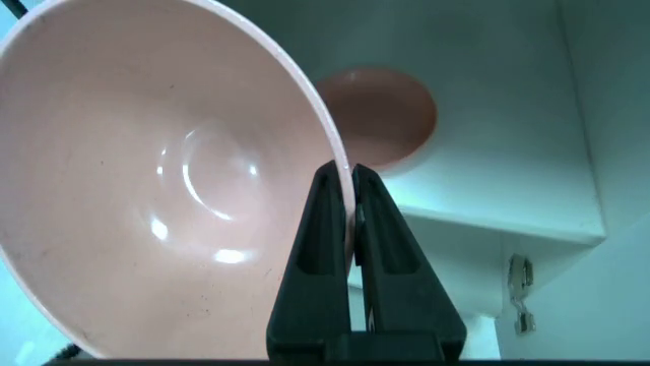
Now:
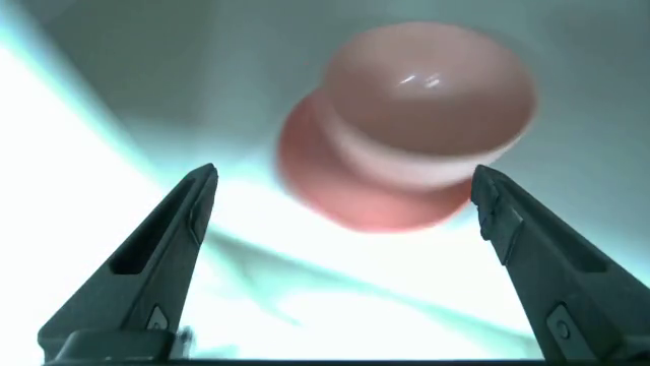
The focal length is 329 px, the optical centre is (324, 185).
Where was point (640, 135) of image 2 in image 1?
[533, 92]
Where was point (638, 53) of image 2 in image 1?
[535, 38]
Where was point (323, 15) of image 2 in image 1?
[310, 34]
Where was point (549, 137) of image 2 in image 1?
[475, 100]
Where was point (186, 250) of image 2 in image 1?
on the gripper
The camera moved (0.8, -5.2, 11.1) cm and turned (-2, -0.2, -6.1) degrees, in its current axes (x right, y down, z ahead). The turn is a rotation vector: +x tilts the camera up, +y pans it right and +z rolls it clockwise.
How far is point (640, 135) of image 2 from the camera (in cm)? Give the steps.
Match in image 1: (533, 92)
Lens distortion: small
Without the rotation = (533, 92) rotated by (2, 0.2, 6.1) degrees = (546, 102)
Parallax in x = 546 - 640 = -94 px
Pixels from centre = 546 - 324 = 222 px
Depth = (focal length × move right - pixels from centre × move ahead) / parallax = (329 × 0.8 - 222 × 11.1) / (-94) = (263.2 - 2464.2) / (-94) = -2201 / (-94) = 23.4 cm
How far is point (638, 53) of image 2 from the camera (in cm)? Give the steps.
Match in image 1: (535, 38)
Lens distortion: small
Without the rotation = (535, 38) rotated by (2, 0.2, 6.1) degrees = (555, 48)
Parallax in x = 555 - 638 = -83 px
Pixels from centre = 555 - 324 = 231 px
Depth = (focal length × move right - pixels from centre × move ahead) / parallax = (329 × 0.8 - 231 × 11.1) / (-83) = (263.2 - 2564.1) / (-83) = -2300.9 / (-83) = 27.7 cm
